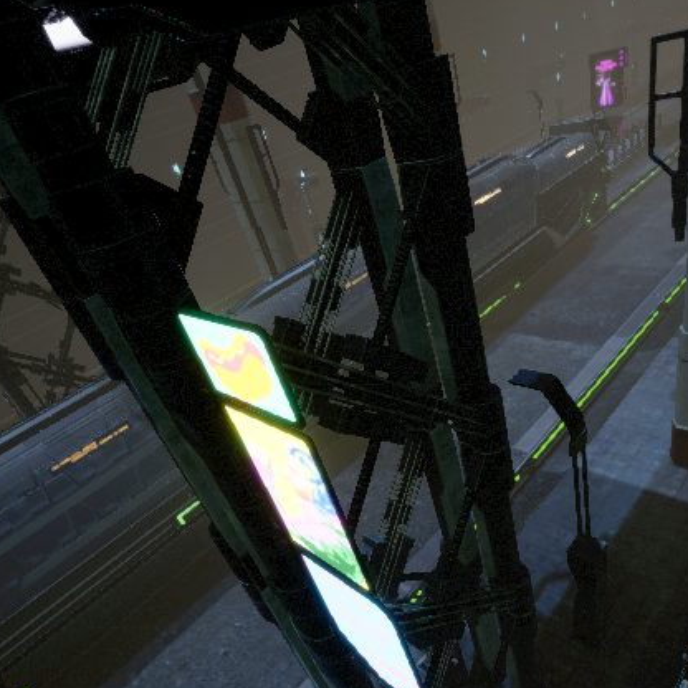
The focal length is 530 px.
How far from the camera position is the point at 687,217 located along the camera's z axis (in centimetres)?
958

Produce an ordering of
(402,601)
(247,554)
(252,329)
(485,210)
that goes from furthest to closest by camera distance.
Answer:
(485,210) > (402,601) > (247,554) > (252,329)

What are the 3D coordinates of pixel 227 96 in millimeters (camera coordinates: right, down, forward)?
(-3596, -7654, 18015)

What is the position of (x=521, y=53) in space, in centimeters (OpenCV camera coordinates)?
(1620, -2579, 4998)

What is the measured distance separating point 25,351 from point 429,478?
85.4 ft

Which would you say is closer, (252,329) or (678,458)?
(252,329)

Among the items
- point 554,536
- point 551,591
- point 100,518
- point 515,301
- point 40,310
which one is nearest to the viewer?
point 551,591

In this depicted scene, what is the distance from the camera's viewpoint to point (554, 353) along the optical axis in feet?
64.3

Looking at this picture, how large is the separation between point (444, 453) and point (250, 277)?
29707 millimetres

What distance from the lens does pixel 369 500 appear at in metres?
15.6

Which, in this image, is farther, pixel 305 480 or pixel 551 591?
pixel 551 591

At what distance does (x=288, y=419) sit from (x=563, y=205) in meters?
24.9

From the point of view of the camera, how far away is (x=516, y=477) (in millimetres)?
14285

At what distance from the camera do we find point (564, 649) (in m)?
8.99

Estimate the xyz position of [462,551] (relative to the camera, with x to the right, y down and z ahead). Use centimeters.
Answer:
(166, 292, 702)

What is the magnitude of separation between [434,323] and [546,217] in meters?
20.5

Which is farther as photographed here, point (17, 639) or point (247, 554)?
point (17, 639)

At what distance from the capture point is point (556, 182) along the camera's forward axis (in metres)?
23.2

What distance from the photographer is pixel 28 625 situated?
37.6ft

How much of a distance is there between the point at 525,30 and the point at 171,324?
2245 inches

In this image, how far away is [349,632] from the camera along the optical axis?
3.74 meters

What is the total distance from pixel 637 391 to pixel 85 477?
48.5ft

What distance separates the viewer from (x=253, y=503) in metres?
3.59
